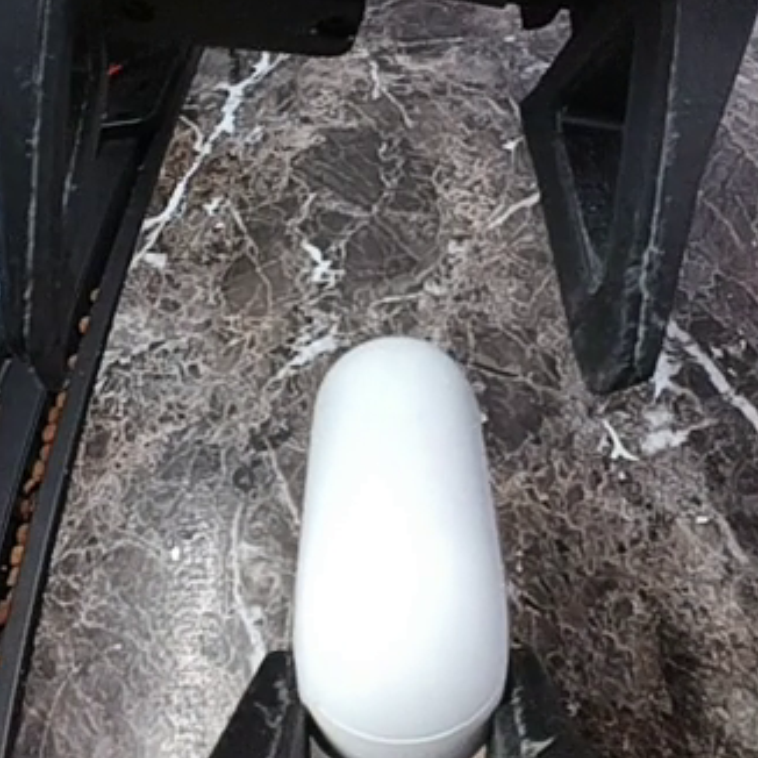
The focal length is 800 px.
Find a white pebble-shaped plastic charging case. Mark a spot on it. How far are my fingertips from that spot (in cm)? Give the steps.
Where the fingertips would meet: pixel (396, 686), depth ≈ 9.4 cm
White pebble-shaped plastic charging case: pixel (403, 615), depth ≈ 8.0 cm
Ahead = object depth − fingertip depth = 8.0 − 9.4 = -1.4 cm
Right of the fingertips ≈ 0.1 cm
Down from the fingertips ≈ -1.7 cm
Distance = √(ahead² + right² + down²) = √((-1.4)² + 0.1² + (-1.7)²) = 2.2 cm
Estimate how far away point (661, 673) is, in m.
0.18
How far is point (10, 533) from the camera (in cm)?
23.2
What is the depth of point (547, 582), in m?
0.21
